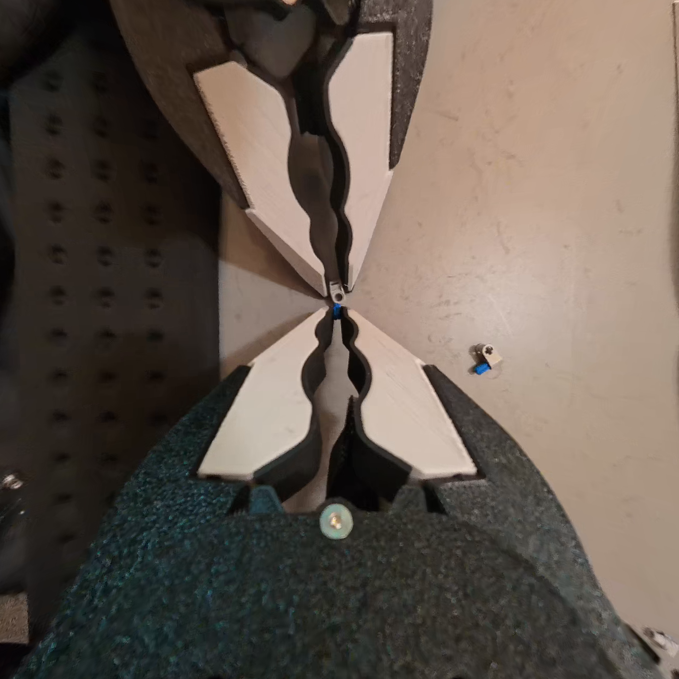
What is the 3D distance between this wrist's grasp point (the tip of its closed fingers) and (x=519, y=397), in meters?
0.123

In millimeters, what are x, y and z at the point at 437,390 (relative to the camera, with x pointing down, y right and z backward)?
(15, 29, -85)

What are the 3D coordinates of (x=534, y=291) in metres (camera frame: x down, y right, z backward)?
(-0.029, 0.117, -0.171)

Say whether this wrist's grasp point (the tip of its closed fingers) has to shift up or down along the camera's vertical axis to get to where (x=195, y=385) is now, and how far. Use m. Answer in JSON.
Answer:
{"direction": "down", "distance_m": 0.040}

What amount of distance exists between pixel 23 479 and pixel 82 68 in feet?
0.692

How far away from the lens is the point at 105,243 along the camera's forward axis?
0.478 feet

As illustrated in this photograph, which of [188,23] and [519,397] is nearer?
[188,23]

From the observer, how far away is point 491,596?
4.3 centimetres

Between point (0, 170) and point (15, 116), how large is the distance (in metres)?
0.029

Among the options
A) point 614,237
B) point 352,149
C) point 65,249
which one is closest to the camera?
point 352,149

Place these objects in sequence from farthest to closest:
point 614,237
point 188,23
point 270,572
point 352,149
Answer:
point 614,237, point 352,149, point 188,23, point 270,572

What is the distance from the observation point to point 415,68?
0.099 m

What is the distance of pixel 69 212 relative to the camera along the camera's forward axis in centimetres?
14.4

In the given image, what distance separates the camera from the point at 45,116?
0.466 ft

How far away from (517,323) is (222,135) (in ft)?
0.575

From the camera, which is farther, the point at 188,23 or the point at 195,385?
the point at 195,385

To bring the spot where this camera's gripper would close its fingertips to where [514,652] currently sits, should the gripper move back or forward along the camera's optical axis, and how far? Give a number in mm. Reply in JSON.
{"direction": "back", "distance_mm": 114}

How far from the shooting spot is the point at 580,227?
0.555ft

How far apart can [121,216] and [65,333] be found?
6.6cm

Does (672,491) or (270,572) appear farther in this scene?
(672,491)

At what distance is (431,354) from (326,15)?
0.490ft

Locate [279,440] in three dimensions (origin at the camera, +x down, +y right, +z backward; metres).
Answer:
(0.025, -0.015, -0.071)

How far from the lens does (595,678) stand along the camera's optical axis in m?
0.036

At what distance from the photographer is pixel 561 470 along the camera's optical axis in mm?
175

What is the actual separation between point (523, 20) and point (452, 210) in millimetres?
114

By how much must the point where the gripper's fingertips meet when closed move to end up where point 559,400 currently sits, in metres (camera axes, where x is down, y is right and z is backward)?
(0.052, 0.135, -0.021)

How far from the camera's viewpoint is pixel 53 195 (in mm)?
144
